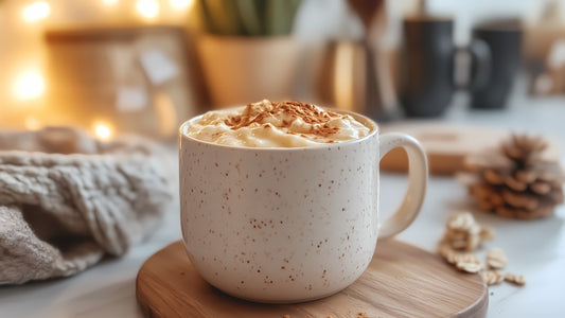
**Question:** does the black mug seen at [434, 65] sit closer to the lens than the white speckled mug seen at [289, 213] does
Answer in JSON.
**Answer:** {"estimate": false}

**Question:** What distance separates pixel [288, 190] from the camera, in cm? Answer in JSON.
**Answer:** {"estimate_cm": 45.2}

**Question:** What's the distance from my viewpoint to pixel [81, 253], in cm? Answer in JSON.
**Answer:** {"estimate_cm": 53.7}

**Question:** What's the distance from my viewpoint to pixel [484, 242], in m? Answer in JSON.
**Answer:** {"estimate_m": 0.590}

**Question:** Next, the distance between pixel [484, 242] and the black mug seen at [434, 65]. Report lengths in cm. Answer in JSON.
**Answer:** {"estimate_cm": 31.8}

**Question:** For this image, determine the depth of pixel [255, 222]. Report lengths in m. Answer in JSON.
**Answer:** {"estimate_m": 0.456}

